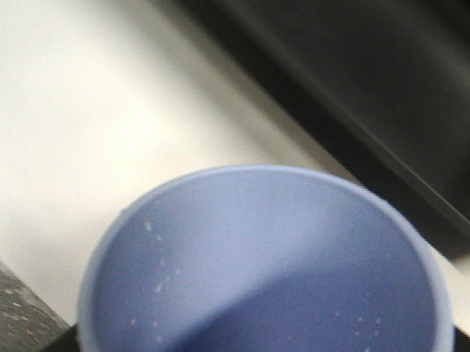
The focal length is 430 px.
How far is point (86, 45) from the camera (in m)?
0.320
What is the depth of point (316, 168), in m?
0.298
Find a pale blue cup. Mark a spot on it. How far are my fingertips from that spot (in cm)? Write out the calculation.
Where the fingertips would meet: at (268, 320), depth ≈ 11.7 cm
Pale blue cup: at (269, 299), depth ≈ 14.7 cm
Ahead = object depth - fingertip depth = 14.7 - 11.7 = 3.0 cm
Right of the fingertips ≈ 0.1 cm
Down from the fingertips ≈ 0.1 cm
Straight-line distance = sqrt(ahead^2 + right^2 + down^2) = sqrt(3.0^2 + 0.1^2 + 0.1^2) = 3.0 cm
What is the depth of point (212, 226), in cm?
13.1
